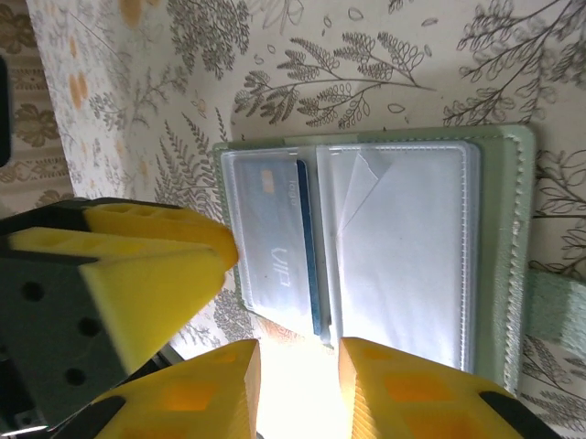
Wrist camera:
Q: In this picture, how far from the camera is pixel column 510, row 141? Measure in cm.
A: Pixel column 510, row 141 sits about 9.6 cm away.
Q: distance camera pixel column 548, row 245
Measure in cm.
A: That's 10.0 cm.
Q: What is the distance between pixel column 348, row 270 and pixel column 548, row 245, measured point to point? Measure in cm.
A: My estimate is 7.0 cm.
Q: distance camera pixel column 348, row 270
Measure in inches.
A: Depth: 5.8 in.
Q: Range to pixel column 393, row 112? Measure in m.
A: 0.125 m.
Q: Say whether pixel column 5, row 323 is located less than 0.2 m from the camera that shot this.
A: yes
